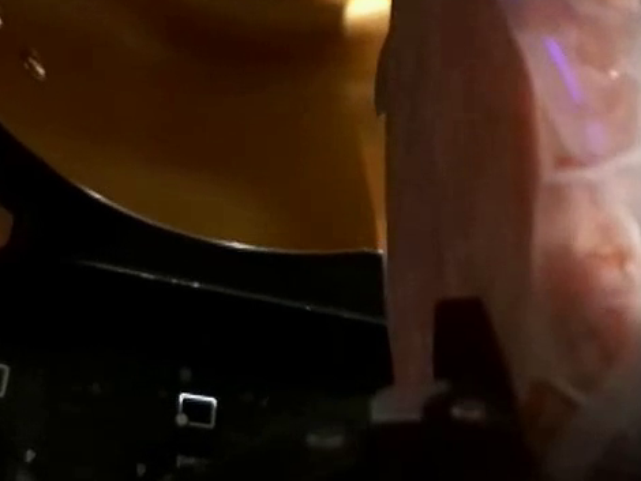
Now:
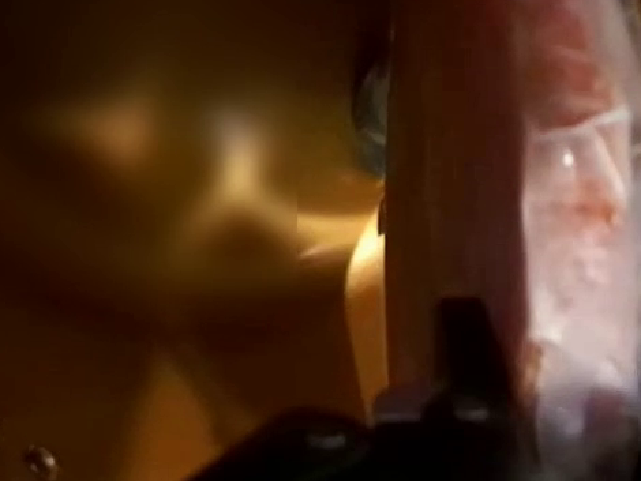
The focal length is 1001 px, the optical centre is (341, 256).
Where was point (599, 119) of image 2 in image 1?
moved
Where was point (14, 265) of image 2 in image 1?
out of view
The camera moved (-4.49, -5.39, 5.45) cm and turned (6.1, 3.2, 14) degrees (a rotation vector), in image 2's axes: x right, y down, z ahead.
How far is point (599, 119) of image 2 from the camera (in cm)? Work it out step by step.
In image 1: it moved, so can't triangulate
Estimated depth ≈ 13.5 cm
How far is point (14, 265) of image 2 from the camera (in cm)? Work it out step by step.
In image 1: out of view, so can't triangulate
Estimated depth ≈ 30.7 cm
